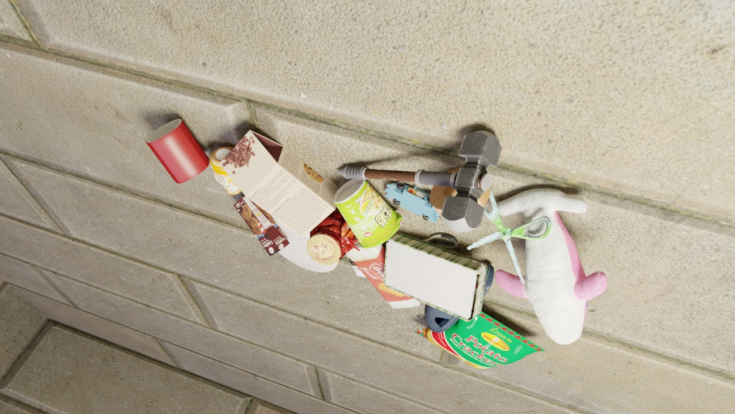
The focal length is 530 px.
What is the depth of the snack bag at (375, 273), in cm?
114.7
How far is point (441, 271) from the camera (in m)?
1.001
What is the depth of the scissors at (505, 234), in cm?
85.5
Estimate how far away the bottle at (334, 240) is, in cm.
105.7
